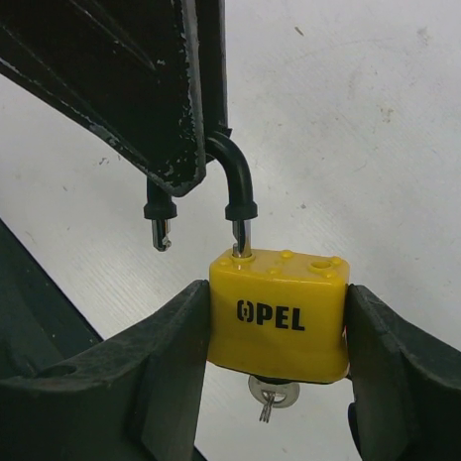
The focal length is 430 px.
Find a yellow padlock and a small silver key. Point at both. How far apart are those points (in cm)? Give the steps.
Yellow padlock: pixel (279, 289), depth ≈ 12.8 cm
Small silver key: pixel (276, 396), depth ≈ 14.7 cm
Offset across the image ≈ 3.9 cm
Depth offset = 14.7 - 12.8 = 1.9 cm
Total distance = √(offset across the image² + depth offset²) = √(3.9² + 1.9²) = 4.3 cm
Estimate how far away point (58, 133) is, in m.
0.42
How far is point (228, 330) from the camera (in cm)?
13.4
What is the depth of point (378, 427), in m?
0.09
